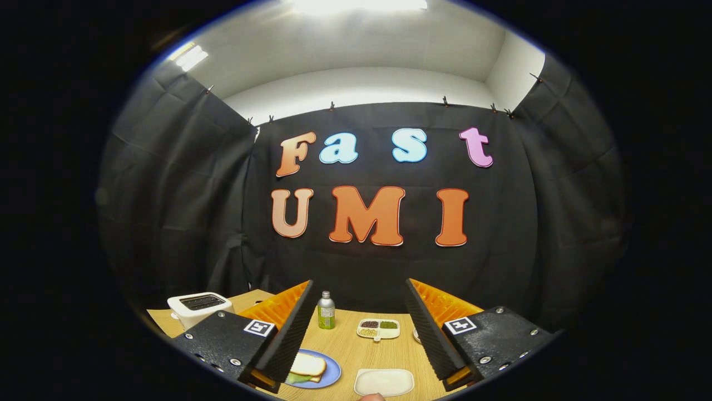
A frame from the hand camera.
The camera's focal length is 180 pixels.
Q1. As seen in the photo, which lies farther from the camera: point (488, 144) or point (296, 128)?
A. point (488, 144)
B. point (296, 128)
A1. B.

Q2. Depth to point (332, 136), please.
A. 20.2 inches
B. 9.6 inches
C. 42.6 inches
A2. C.

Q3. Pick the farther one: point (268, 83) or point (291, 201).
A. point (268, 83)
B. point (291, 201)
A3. A.

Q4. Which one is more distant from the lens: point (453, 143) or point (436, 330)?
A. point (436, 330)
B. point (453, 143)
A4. B.

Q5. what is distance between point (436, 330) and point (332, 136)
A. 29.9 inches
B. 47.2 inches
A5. B.

